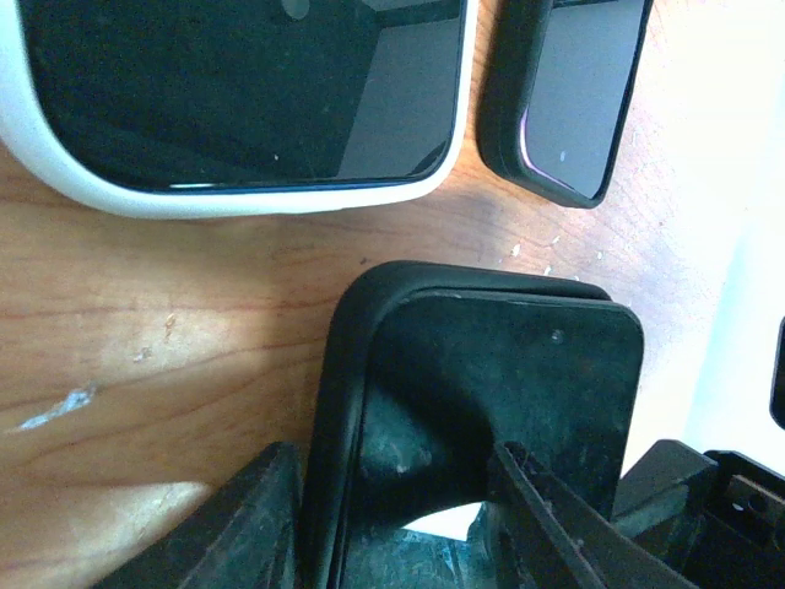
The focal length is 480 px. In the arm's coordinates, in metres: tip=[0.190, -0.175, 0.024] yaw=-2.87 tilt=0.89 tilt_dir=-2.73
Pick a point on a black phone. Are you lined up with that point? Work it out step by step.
Black phone: at (557, 95)
Where the gripper would land, going straight down: (395, 471)
Gap right in the image ≈ 0.070 m
Gap up in the image ≈ 0.073 m
Image right, in the arm's axes = (cos(yaw), sin(yaw)) = (cos(-2.87), sin(-2.87)) = (-0.963, -0.268)
Image up, in the arm's axes = (-sin(yaw), cos(yaw)) = (0.268, -0.963)
Move = gap right × image right + gap up × image up = 0.070 × (-0.963, -0.268) + 0.073 × (0.268, -0.963) = (-0.048, -0.089) m
Goal = tip + move = (0.190, -0.175) + (-0.048, -0.089) = (0.142, -0.264) m
Distance to move = √((-0.048)² + (-0.089)²) = 0.101 m
Lined up (within 0.02 m)? 0.101 ≥ 0.02, so no
